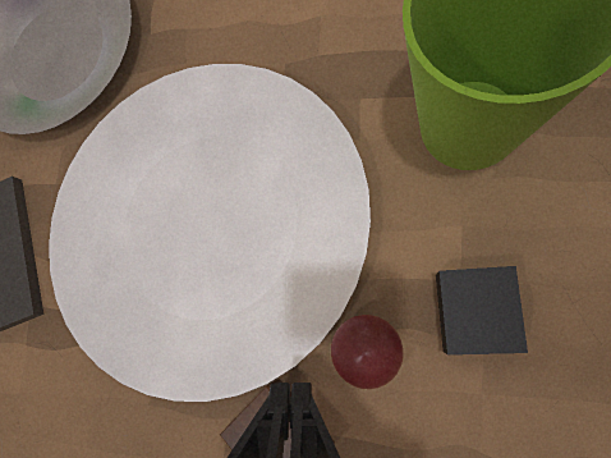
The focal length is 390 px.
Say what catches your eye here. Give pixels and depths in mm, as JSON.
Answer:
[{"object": "plate", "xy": [210, 232], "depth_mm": 253}, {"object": "ball", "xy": [367, 352], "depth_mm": 182}, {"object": "block", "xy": [481, 311], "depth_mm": 191}, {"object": "cup", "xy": [513, 37], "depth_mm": 200}]

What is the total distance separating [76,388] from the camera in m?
0.25

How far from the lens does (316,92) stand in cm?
26.4

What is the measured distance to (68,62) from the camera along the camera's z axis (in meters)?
0.31

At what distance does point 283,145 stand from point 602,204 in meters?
0.19

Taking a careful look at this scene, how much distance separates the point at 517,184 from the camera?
0.723ft

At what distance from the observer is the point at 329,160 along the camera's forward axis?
0.774 feet

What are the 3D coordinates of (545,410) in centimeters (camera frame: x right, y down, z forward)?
(12.4, 9.4, 19.1)

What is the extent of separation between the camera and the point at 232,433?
0.20 m

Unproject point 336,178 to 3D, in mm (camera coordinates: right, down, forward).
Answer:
(19, -30, 232)

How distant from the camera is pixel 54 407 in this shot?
254 millimetres

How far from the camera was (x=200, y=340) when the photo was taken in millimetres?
233
